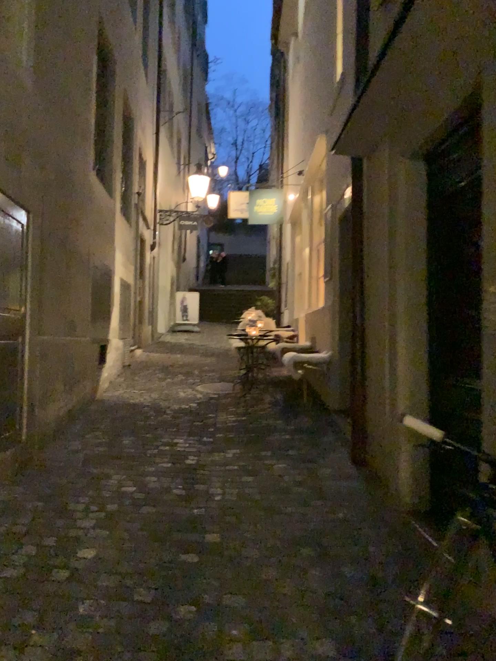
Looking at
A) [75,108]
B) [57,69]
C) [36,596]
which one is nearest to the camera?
[36,596]

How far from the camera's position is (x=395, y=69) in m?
2.74

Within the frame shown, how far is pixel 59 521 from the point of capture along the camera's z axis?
9.43 ft

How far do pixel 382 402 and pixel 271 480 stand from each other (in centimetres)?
92

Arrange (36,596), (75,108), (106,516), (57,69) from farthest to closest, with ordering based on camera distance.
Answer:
(75,108), (57,69), (106,516), (36,596)

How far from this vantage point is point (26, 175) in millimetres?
3420

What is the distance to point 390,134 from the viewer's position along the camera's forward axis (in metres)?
3.35

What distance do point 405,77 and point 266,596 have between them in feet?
8.35

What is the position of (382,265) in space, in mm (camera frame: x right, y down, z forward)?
(931, -394, 3768)

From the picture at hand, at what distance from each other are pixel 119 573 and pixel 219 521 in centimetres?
72

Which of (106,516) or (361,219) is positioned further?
(361,219)

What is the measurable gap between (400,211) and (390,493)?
5.78ft

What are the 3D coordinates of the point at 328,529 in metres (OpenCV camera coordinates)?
(0.43, 1.10, 2.93)

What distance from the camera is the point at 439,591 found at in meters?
1.76

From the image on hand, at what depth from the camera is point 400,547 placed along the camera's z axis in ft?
8.92

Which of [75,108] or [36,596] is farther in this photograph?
[75,108]

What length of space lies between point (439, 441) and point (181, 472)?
8.15ft

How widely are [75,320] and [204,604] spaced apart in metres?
3.14

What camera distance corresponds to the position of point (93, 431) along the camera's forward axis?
4570mm

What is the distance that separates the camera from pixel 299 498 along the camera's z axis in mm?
3357

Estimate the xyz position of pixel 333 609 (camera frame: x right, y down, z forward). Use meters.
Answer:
(0.35, 1.15, 2.20)

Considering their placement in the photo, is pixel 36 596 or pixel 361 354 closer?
pixel 36 596

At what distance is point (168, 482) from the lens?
3551mm
